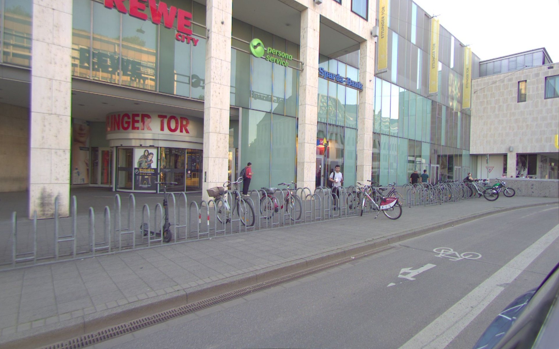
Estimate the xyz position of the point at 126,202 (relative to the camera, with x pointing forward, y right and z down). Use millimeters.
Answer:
(10936, -5818, 1039)

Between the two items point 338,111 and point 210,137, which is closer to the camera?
point 210,137

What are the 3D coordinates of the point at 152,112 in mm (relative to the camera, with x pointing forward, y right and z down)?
(14782, -6567, -3092)

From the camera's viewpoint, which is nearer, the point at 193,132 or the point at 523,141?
the point at 193,132

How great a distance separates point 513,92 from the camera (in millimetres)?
35961

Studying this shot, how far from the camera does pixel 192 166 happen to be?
16.4 metres

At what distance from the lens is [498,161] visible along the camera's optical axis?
1569 inches

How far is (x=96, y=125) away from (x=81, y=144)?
1.56 meters

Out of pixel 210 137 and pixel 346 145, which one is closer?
pixel 210 137

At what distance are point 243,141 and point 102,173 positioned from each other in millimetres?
11355

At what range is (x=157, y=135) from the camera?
14.9 meters

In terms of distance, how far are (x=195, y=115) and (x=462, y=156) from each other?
41866 millimetres

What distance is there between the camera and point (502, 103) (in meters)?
36.8

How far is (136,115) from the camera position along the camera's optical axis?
14.8 metres

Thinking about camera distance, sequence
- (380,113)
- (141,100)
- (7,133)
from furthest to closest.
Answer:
1. (380,113)
2. (7,133)
3. (141,100)

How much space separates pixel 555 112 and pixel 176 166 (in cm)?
4107

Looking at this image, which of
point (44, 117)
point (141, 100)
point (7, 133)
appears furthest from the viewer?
point (7, 133)

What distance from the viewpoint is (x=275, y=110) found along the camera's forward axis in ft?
56.0

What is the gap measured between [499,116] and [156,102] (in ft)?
136

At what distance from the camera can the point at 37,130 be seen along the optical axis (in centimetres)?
757

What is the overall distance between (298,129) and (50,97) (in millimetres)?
9735

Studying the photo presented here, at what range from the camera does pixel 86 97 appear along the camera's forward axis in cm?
1240

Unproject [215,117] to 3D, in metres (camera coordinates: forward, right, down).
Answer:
(10.90, -2.41, -2.07)
